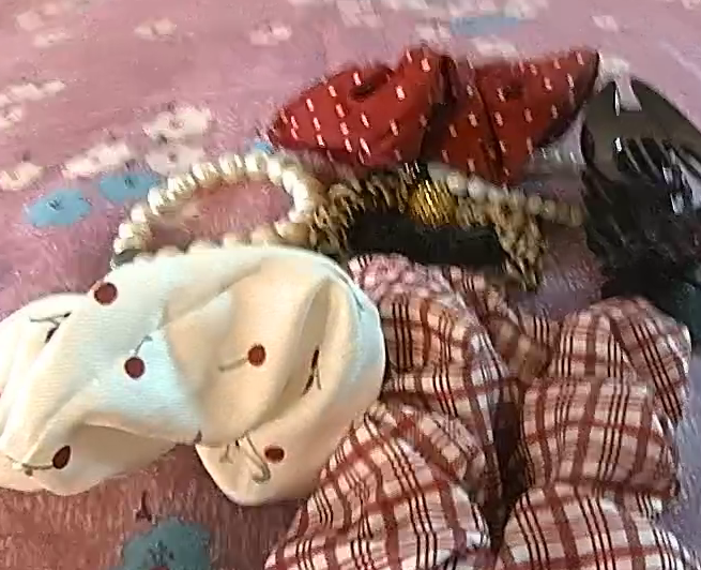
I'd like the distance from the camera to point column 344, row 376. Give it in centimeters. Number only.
10.2

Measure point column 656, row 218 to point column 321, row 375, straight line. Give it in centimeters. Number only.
10.0

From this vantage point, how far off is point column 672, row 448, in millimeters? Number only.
97

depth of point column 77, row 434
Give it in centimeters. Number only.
8.3

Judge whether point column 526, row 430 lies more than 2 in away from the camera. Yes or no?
Yes

